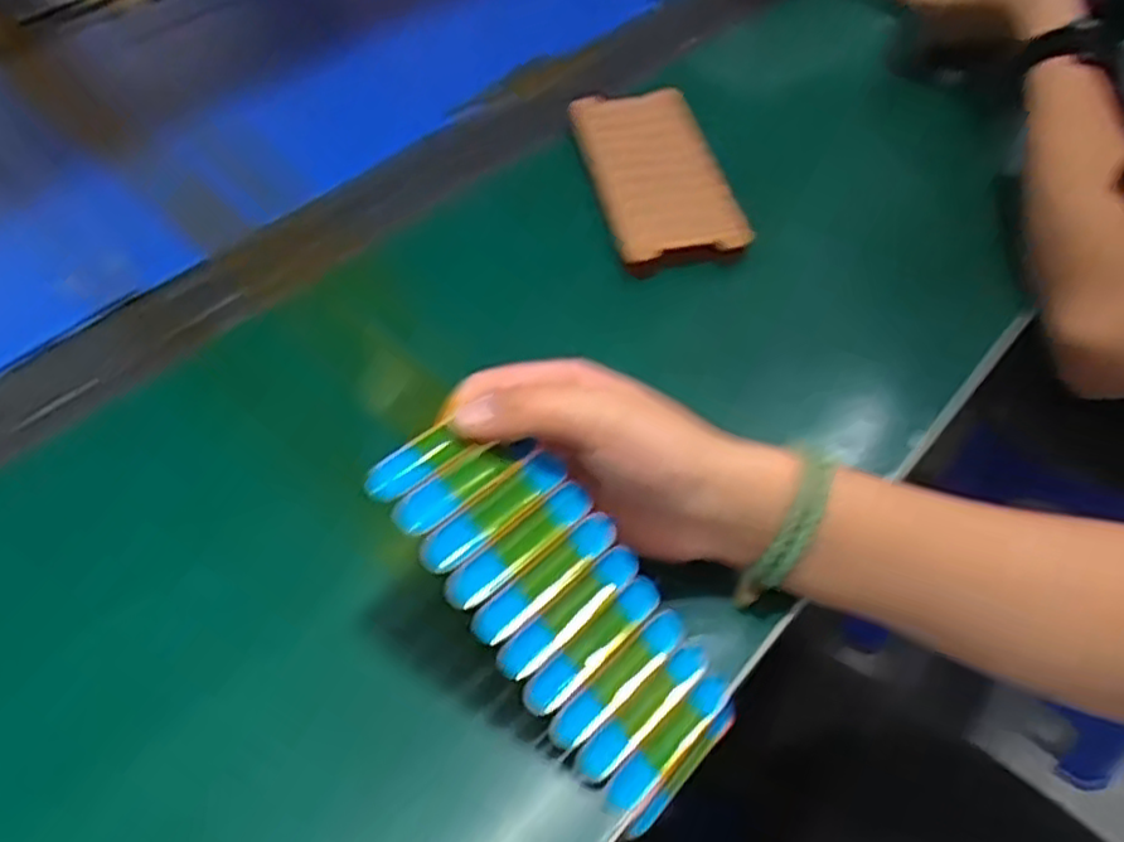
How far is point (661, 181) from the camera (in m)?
0.524
